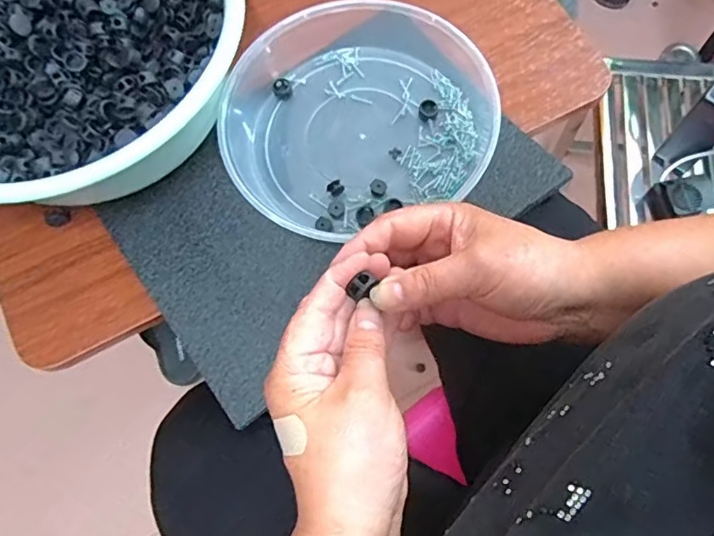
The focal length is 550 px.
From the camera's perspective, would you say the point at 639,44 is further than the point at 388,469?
Yes

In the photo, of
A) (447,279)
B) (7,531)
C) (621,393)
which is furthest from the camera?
(7,531)

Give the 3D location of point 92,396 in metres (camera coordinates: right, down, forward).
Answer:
(-0.573, 0.281, 1.224)

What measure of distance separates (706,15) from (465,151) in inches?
47.24

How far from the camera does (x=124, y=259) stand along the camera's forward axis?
19.83 inches

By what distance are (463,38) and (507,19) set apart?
9.9 centimetres

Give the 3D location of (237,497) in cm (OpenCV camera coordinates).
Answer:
(-9.4, 18.2, 43.7)

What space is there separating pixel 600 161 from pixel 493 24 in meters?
0.33

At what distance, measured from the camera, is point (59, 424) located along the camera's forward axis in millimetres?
1178

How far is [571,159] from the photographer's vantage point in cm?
101.8

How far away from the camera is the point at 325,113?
51.9cm

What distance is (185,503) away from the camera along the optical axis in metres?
0.44

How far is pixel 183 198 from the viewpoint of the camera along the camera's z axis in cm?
50.6

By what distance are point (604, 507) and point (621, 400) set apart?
3.9cm

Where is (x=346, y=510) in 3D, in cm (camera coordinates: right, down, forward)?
(-0.5, 10.9, 24.4)

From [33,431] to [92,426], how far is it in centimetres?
10.6

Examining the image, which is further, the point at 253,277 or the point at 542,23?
the point at 542,23

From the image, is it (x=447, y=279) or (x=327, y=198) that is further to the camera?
(x=327, y=198)

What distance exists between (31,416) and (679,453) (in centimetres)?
128.6

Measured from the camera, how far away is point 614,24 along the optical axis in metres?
1.30

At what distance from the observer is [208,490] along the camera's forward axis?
0.44 m

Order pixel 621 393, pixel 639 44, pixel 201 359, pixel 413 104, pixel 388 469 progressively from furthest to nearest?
pixel 639 44
pixel 413 104
pixel 201 359
pixel 388 469
pixel 621 393

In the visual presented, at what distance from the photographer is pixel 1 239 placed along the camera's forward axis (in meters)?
0.52
